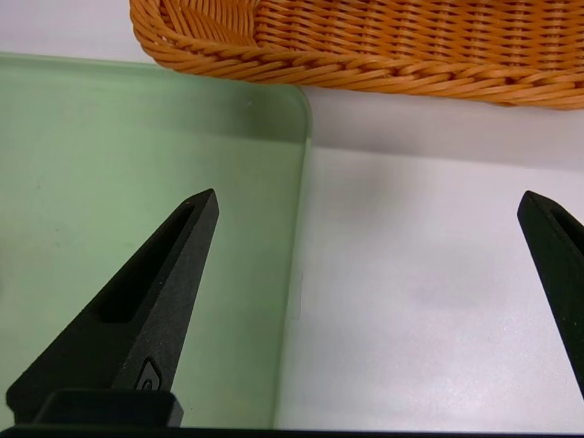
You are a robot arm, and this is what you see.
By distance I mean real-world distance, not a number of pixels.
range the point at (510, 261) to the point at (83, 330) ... 245 mm
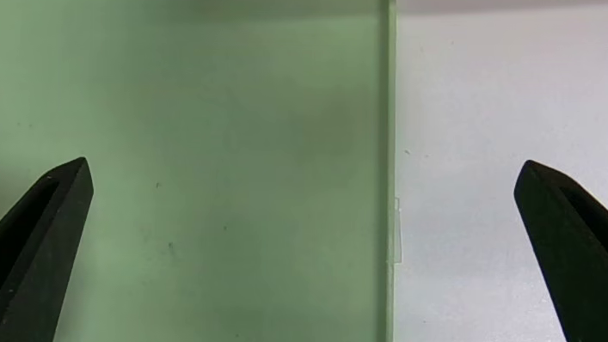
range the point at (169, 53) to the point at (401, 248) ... 152 mm
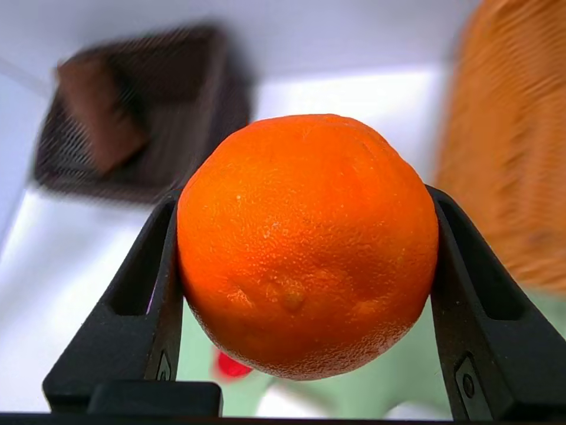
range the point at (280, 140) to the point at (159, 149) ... 466 mm
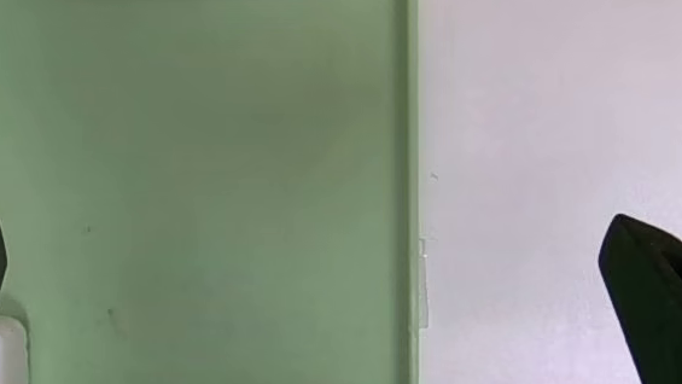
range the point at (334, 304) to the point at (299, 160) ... 52 mm
